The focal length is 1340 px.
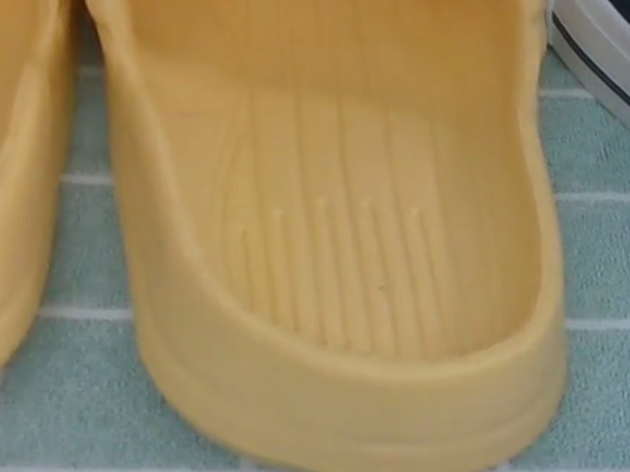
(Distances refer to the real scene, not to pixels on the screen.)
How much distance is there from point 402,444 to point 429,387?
0.01m

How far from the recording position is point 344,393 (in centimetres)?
26.9

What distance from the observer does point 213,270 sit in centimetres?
28.0

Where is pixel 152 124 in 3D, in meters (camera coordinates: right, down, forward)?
(-0.035, -0.024, 0.304)

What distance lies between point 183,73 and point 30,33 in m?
0.04

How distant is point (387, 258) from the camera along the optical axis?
1.042 feet

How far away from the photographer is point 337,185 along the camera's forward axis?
333 millimetres

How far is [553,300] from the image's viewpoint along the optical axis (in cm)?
29.1

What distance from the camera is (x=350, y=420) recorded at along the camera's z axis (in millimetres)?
272

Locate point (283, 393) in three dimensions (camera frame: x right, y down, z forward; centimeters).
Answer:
(-0.6, 3.2, 27.1)

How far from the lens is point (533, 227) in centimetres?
30.4

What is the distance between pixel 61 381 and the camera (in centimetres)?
30.3

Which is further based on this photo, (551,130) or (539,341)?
(551,130)

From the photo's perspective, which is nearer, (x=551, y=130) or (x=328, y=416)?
(x=328, y=416)

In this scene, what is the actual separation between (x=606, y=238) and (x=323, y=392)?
0.11 metres

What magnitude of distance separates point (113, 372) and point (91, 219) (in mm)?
47

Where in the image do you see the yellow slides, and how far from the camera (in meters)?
(54, 122), 0.322 meters
